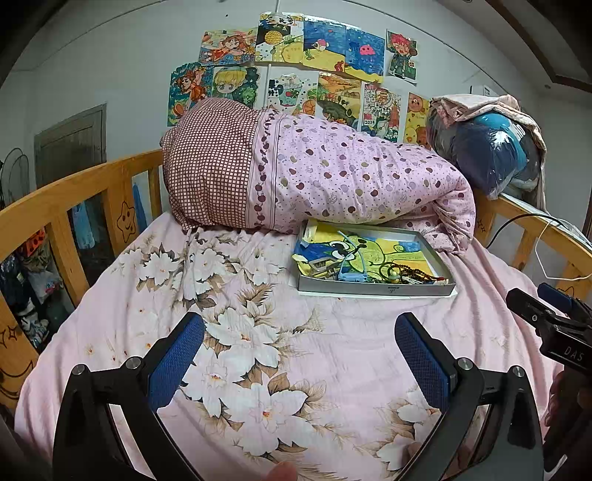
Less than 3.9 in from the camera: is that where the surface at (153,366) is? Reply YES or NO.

YES.

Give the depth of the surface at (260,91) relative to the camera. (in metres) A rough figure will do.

0.97 m or so.

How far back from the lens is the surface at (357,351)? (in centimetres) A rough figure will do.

About 30 cm from the camera.

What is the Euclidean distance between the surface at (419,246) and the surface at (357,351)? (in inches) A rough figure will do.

They're about 16 in apart.

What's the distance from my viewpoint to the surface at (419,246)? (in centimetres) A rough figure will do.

The camera is 58 cm from the surface at (419,246).

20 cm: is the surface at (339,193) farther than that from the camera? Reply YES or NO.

YES.

